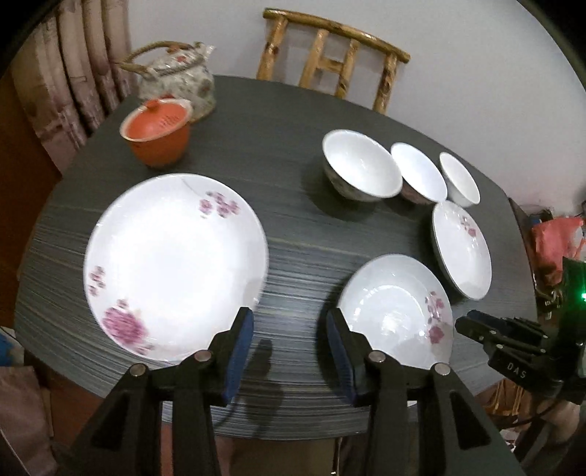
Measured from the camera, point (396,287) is 24.0 centimeters away.
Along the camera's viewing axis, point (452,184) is 29.1 centimeters out.
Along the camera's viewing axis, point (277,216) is 25.5 centimeters out.
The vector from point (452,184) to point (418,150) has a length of 16.4 centimeters.
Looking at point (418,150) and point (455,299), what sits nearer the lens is point (455,299).
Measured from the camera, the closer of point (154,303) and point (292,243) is point (154,303).
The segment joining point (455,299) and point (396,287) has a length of 13.7 centimeters.
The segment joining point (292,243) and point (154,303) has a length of 15.7 centimeters.
